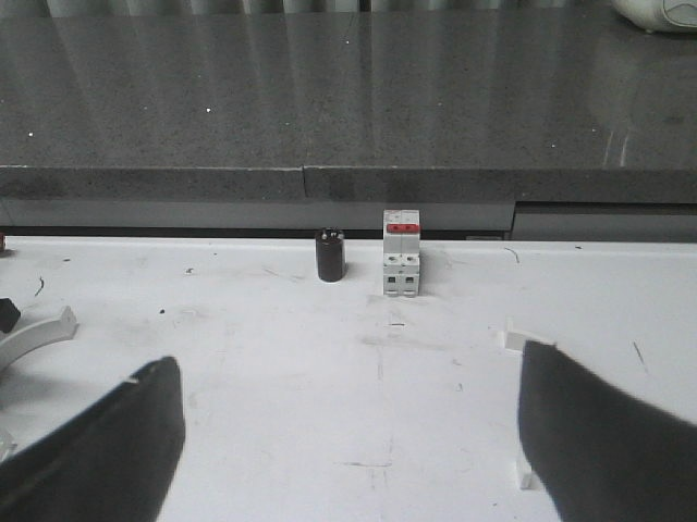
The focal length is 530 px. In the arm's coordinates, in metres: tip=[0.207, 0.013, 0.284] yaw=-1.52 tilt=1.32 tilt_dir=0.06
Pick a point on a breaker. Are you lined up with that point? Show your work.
Breaker: at (401, 252)
Going straight down, the gripper lands: below the picture
Gap right in the picture ≈ 0.037 m
Gap up in the picture ≈ 0.357 m
Picture right, in the arm's axes = (cos(yaw), sin(yaw)) = (cos(-1.52), sin(-1.52)) = (0.051, -0.999)
Picture up, in the arm's axes = (-sin(yaw), cos(yaw)) = (0.999, 0.051)
Move = gap right × picture right + gap up × picture up = 0.037 × (0.051, -0.999) + 0.357 × (0.999, 0.051) = (0.359, -0.019) m
Goal = tip + move = (0.207, 0.013) + (0.359, -0.019) = (0.566, -0.006) m
Length of the move = √(0.359² + (-0.019)²) = 0.360 m
Lined up (within 0.02 m)? 0.360 ≥ 0.02, so no
